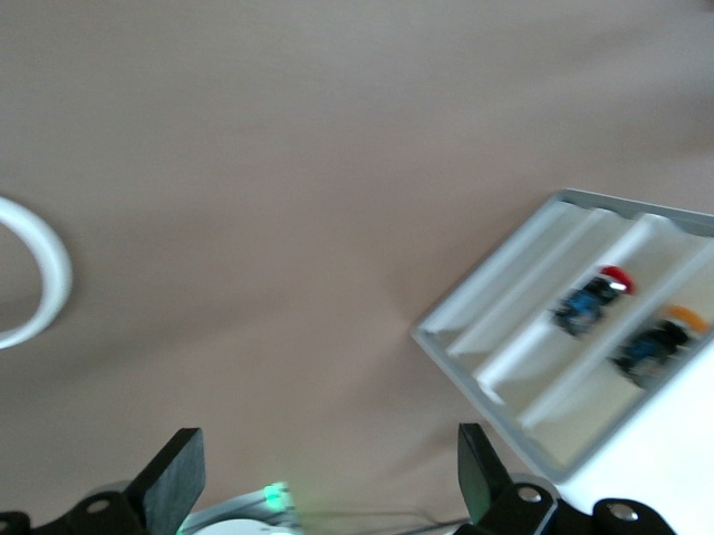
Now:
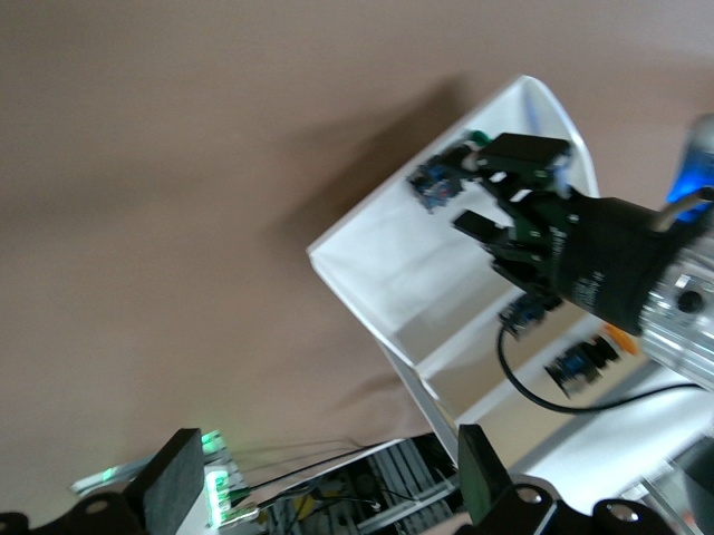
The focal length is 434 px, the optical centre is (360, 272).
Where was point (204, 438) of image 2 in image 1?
[269, 491]
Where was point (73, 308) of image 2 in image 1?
[163, 325]
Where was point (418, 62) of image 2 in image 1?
[451, 104]
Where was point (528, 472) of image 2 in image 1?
[603, 452]
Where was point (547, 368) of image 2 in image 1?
[612, 358]
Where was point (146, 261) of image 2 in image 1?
[226, 282]
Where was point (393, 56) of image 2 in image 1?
[428, 100]
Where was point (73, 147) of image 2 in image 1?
[178, 179]
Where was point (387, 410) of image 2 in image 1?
hidden
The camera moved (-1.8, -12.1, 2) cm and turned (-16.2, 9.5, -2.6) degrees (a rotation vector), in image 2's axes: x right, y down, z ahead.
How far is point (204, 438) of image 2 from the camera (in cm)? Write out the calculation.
In image 1: (269, 491)
Lens distortion: small
With the camera's turn undone = (269, 491) rotated by (16.2, -9.5, 2.6) degrees = (196, 354)
Parallax in y = 354 - 438 = -84 px
Pixels from centre = 354 - 272 = 82 px
Depth = (focal length × move down - pixels from centre × move ahead) / parallax = (434 × (-12.1) - 82 × 2) / (-84) = (-5251.4 - 164) / (-84) = -5415.4 / (-84) = 64.5 cm
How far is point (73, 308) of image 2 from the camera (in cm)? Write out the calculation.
In image 1: (163, 325)
Lens distortion: small
With the camera's turn undone = (163, 325) rotated by (16.2, -9.5, 2.6) degrees = (66, 188)
Parallax in y = 188 - 308 = -120 px
Pixels from centre = 188 - 272 = -84 px
Depth = (focal length × move down - pixels from centre × move ahead) / parallax = (434 × (-12.1) - (-84) × 2) / (-120) = (-5251.4 - (-168)) / (-120) = -5083.4 / (-120) = 42.4 cm
